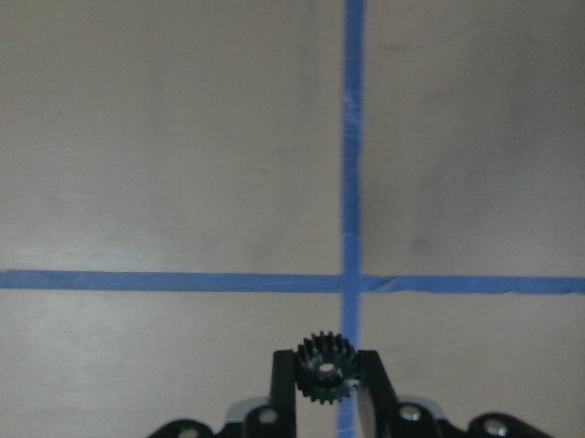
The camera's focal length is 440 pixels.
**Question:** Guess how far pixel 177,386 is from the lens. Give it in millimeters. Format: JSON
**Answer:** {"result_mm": 241}

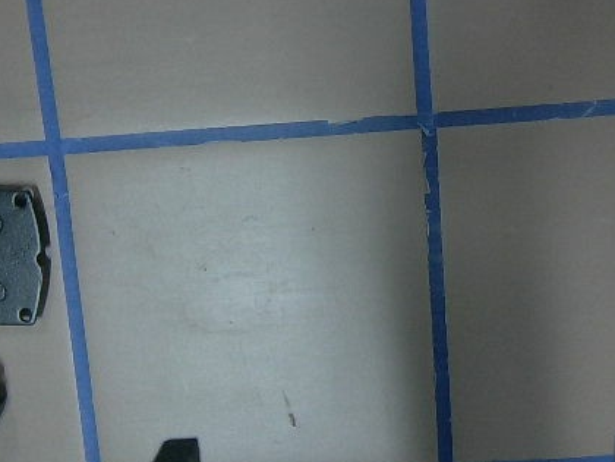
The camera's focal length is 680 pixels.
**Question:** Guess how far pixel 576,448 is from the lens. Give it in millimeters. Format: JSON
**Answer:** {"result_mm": 457}

